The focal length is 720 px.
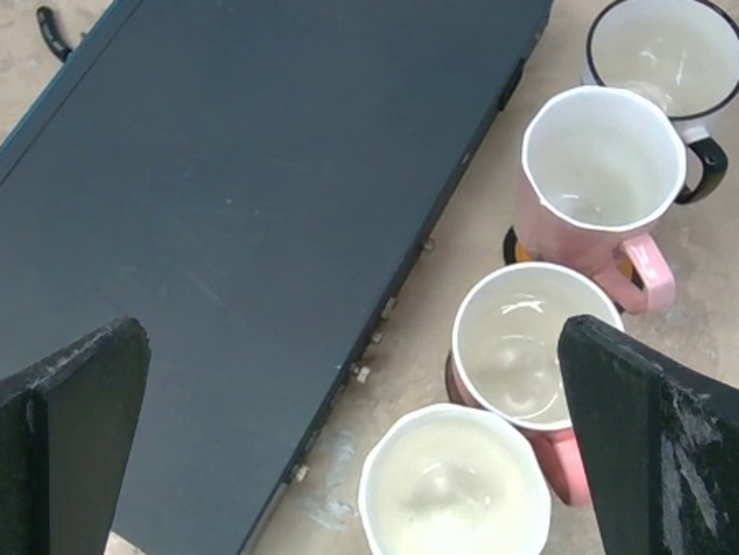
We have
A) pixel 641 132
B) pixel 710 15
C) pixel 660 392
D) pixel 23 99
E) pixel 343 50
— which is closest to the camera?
pixel 660 392

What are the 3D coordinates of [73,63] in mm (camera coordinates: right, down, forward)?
(-213, -154, 505)

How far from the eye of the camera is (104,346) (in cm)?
12.5

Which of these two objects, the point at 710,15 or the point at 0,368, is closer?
the point at 710,15

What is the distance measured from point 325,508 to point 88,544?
33.0 centimetres

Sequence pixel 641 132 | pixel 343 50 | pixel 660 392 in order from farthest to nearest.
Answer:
pixel 343 50 > pixel 641 132 > pixel 660 392

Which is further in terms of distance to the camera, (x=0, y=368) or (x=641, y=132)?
(x=0, y=368)

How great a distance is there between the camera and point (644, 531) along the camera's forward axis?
0.109m

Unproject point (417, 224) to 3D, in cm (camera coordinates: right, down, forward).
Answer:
(2.9, -3.3, 44.0)

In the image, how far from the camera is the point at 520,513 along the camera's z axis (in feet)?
1.036

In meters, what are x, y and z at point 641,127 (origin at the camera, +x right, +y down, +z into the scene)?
(0.143, -0.079, 0.374)

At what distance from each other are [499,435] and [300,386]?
13.3 cm

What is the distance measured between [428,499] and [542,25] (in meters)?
0.333

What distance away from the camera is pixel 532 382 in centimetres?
42.9

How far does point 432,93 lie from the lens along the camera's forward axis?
0.470m

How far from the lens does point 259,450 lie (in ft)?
1.325

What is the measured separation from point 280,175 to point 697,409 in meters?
0.389

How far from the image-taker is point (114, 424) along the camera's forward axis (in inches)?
5.07

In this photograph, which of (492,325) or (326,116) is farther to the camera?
(326,116)

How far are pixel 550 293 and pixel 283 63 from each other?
9.82 inches

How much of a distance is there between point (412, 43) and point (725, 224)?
0.785 ft

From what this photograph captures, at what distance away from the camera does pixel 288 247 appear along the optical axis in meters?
0.443

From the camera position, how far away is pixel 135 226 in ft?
1.501
